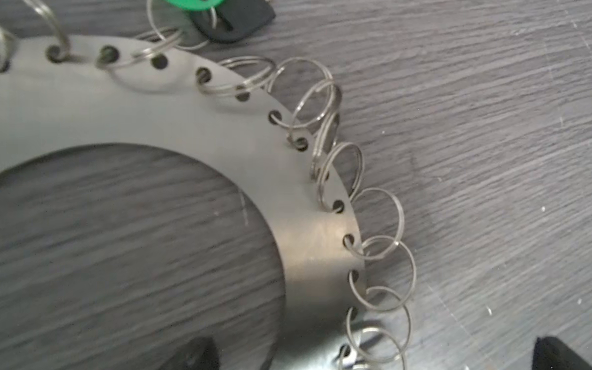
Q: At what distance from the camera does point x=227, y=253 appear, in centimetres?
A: Approximately 11.0 cm.
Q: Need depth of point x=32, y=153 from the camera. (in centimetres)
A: Approximately 10.3 cm.
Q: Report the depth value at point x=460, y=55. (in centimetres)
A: Approximately 12.5 cm.
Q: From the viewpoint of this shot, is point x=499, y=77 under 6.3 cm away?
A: No.
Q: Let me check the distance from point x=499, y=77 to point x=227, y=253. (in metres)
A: Approximately 0.126 m.
